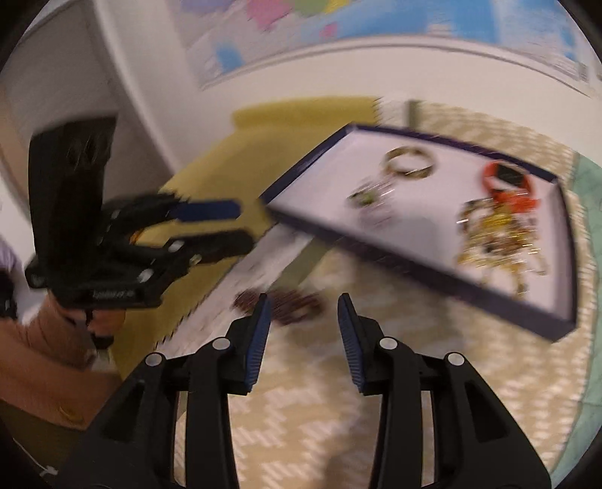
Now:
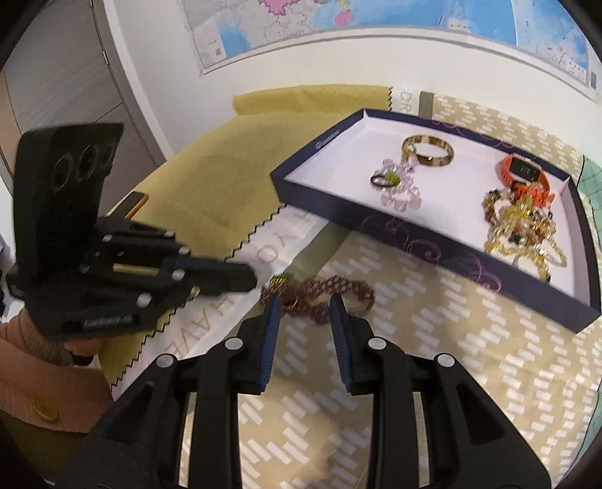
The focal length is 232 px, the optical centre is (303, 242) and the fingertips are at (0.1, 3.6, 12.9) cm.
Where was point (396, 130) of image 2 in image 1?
[381, 142]
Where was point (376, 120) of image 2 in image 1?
[363, 133]
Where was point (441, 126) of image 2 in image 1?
[424, 136]
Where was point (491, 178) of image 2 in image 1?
[471, 186]
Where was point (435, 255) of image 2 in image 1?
[405, 268]
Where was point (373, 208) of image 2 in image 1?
[350, 226]
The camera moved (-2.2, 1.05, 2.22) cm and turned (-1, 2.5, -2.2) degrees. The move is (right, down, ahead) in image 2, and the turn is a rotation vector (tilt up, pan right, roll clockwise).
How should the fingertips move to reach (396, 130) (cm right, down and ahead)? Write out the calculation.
Same point in image 1: (381, 142)
Lens distortion: too large to triangulate
Estimated depth ~ 25.6 cm
Right of the camera ~ 12.0 cm
Down from the camera ~ -14.4 cm
From the fingertips = (right, down, depth) - fingertips = (12.0, -14.4, 25.6) - (0.1, 3.6, 12.9) = (11.9, -18.0, 12.7) cm
Is that point where the fingertips would close? no
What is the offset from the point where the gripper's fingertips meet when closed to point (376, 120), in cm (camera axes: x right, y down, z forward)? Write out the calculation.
Same point in image 1: (363, 133)
Lens distortion: too large to triangulate
Estimated depth ~ 27.0 cm
Right of the camera ~ 9.9 cm
Down from the camera ~ -16.4 cm
From the fingertips = (right, down, depth) - fingertips = (9.9, -16.4, 27.0) - (0.1, 3.6, 12.9) = (9.8, -20.0, 14.1) cm
Is that point where the fingertips would close? no
